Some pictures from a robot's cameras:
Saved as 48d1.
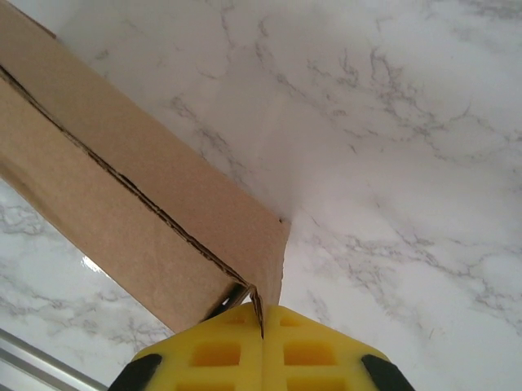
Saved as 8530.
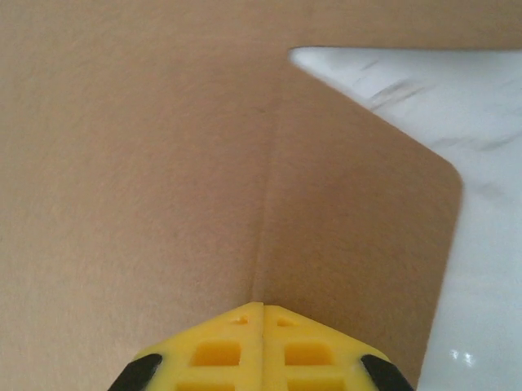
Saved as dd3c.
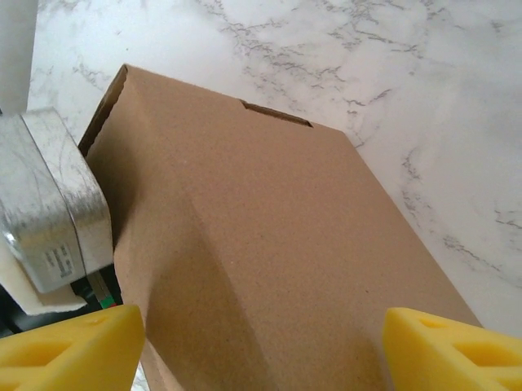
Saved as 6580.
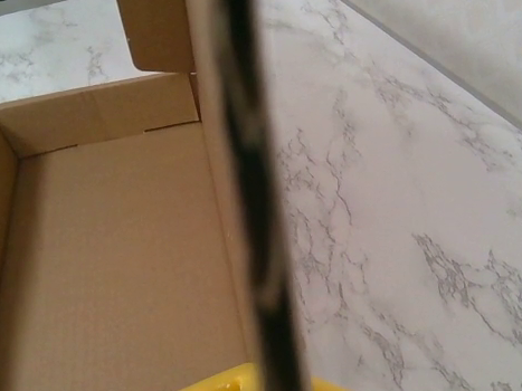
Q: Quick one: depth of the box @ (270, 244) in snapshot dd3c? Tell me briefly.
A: Somewhere near 9.6 cm.
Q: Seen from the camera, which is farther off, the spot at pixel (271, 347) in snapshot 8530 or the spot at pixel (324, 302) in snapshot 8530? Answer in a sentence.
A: The spot at pixel (324, 302) in snapshot 8530 is the more distant one.
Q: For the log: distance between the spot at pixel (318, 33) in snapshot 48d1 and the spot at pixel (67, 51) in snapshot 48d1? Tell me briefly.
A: Around 23.6 cm.
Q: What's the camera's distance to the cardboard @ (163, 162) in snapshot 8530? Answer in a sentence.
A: The depth is 9.8 cm.
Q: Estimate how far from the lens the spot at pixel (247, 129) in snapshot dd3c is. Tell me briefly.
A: 13.0 cm.
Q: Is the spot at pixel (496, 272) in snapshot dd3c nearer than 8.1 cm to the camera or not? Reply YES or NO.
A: NO.
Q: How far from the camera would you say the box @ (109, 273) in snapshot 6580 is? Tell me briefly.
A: Estimated at 30.3 cm.
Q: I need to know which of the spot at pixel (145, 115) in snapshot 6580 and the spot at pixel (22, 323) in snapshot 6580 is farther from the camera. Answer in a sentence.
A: The farther one is the spot at pixel (145, 115) in snapshot 6580.
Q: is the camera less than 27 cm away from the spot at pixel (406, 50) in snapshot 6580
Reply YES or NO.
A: NO.
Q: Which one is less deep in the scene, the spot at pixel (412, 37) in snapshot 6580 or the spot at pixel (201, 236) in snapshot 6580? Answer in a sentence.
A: The spot at pixel (201, 236) in snapshot 6580 is the nearer one.
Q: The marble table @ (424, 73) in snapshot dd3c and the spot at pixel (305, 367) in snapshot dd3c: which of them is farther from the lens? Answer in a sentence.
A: The more distant is the marble table @ (424, 73) in snapshot dd3c.
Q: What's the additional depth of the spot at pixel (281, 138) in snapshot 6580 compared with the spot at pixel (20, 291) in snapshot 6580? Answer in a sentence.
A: I'd say 12.1 cm.
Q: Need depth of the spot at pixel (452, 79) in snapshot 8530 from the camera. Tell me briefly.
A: Maybe 7.7 cm.
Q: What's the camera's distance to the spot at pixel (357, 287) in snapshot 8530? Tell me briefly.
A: Roughly 8.8 cm.
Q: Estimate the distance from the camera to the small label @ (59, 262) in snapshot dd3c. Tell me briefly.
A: Depth: 9.3 cm.
